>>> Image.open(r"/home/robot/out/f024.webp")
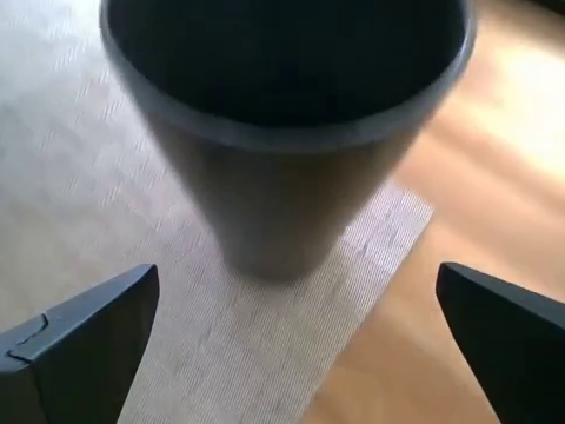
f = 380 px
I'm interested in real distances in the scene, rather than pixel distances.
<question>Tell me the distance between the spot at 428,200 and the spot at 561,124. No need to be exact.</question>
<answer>About 99 mm.</answer>
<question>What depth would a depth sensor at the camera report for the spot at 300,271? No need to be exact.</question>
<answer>About 166 mm.</answer>
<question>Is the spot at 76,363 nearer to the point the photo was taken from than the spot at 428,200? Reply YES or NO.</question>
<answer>YES.</answer>
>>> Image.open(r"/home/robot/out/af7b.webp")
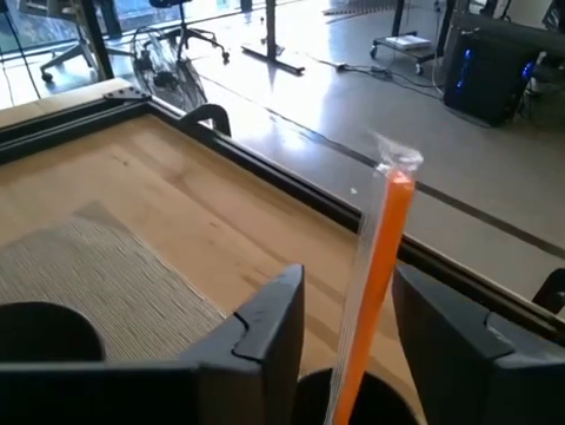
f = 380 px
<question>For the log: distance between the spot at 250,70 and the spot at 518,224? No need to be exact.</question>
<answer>About 2329 mm.</answer>
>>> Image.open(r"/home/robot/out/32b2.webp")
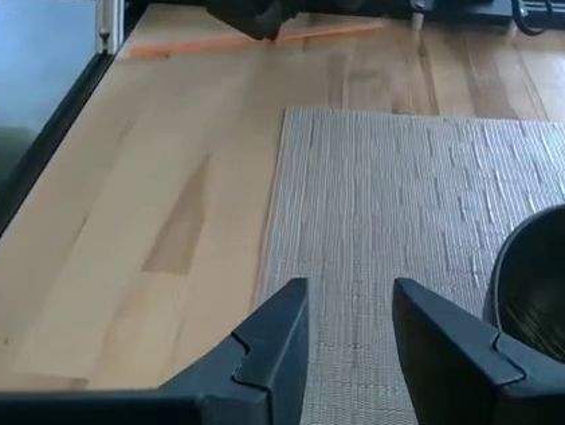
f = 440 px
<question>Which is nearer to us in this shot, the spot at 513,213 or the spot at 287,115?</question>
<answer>The spot at 513,213.</answer>
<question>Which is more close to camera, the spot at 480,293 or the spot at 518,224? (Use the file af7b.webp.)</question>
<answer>The spot at 480,293.</answer>
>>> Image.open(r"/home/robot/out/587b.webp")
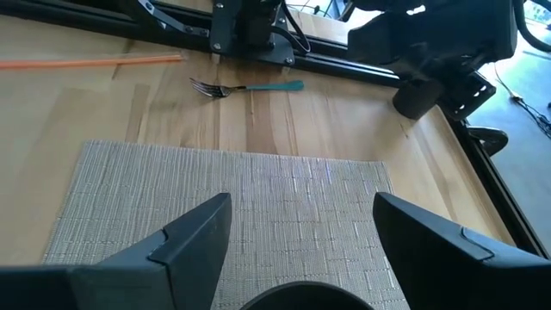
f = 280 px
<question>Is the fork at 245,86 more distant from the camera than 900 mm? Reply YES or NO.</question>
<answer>NO.</answer>
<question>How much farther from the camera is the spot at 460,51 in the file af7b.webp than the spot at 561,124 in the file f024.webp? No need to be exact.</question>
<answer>2288 mm.</answer>
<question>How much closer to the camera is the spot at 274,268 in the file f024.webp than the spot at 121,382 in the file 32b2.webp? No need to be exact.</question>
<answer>89 mm.</answer>
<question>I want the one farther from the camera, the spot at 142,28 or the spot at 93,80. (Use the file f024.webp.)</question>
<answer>The spot at 93,80.</answer>
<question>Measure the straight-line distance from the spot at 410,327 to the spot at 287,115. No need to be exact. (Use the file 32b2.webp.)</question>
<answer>About 319 mm.</answer>
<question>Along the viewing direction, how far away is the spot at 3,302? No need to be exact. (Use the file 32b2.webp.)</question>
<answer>About 277 mm.</answer>
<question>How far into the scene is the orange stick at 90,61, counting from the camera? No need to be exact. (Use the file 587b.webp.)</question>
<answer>About 343 mm.</answer>
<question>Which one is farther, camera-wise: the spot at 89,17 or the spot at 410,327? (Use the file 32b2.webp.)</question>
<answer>The spot at 89,17.</answer>
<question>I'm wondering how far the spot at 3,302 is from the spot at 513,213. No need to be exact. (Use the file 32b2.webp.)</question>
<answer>About 346 mm.</answer>
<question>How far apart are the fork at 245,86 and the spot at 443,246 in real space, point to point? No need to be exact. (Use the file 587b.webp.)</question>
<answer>About 364 mm.</answer>
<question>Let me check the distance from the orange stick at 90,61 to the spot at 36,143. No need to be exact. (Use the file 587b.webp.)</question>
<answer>About 128 mm.</answer>
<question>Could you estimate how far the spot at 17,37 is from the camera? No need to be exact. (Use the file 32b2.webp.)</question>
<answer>About 485 mm.</answer>
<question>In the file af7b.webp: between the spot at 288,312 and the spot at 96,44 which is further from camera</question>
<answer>The spot at 96,44.</answer>
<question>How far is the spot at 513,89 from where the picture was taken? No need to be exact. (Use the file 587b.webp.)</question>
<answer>About 2678 mm.</answer>
